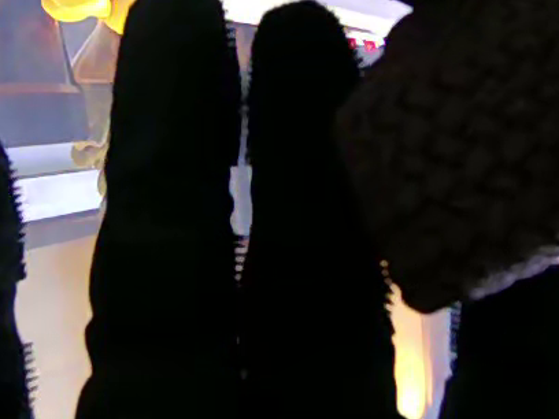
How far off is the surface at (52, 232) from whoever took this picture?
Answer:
~0.470 m
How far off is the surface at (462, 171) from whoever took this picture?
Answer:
~0.087 m
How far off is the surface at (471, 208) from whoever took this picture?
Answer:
~0.088 m
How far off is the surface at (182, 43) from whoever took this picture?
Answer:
~0.098 m
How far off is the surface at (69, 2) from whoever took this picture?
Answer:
~0.471 m
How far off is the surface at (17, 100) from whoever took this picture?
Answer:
~0.441 m
